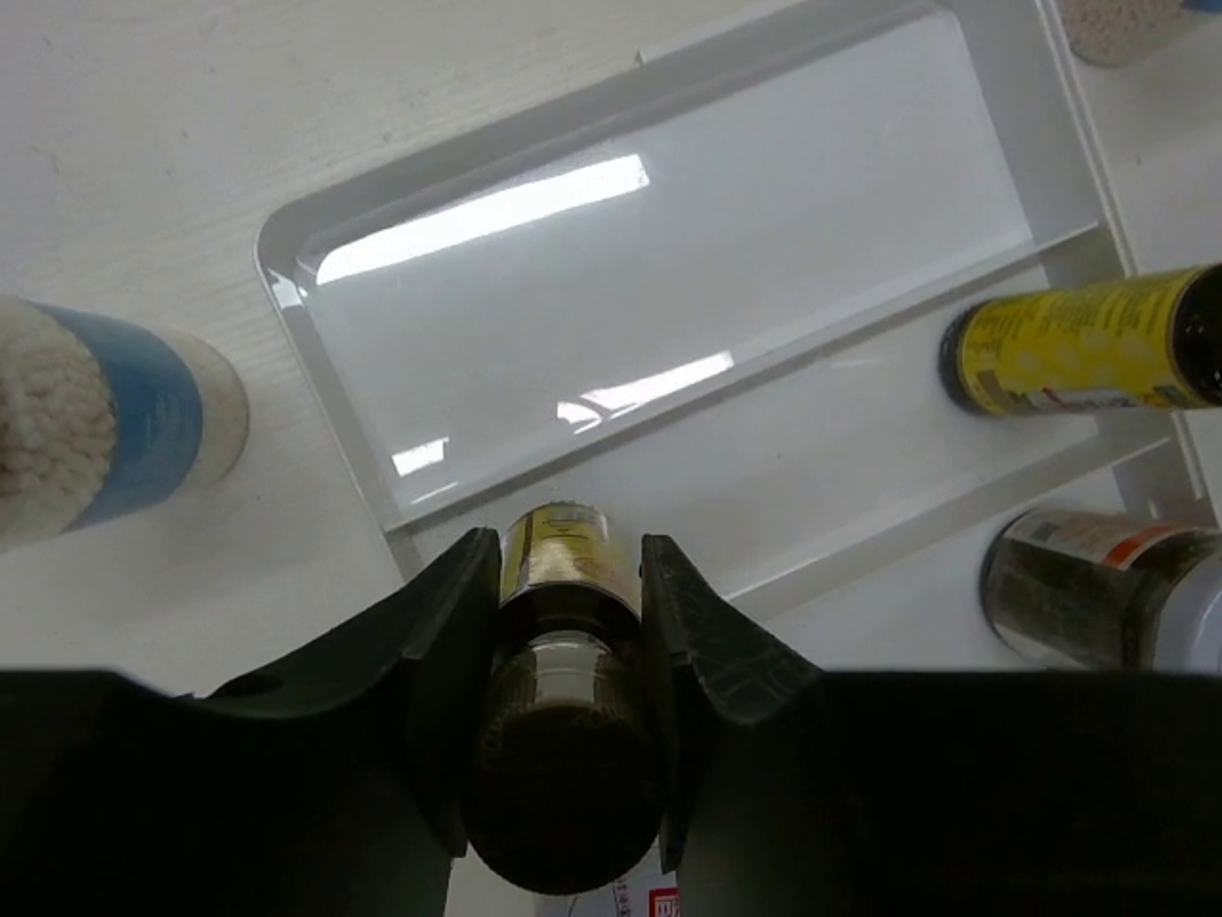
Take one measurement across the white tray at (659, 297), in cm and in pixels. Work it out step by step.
True span ≈ 27.2 cm
Opposite edges: (378, 515), (1125, 258)
Span in pixels = √((1125 - 378)² + (515 - 258)²) = 790 px
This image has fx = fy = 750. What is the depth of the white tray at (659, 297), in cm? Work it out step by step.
Distance = focal length · true span / span in pixels = 750 · 27.2 / 790 = 25.8 cm
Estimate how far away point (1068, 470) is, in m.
0.29
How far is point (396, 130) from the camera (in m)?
0.26
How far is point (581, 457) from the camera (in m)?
0.27
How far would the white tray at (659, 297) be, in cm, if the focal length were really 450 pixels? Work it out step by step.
Distance = focal length · true span / span in pixels = 450 · 27.2 / 790 = 15.5 cm
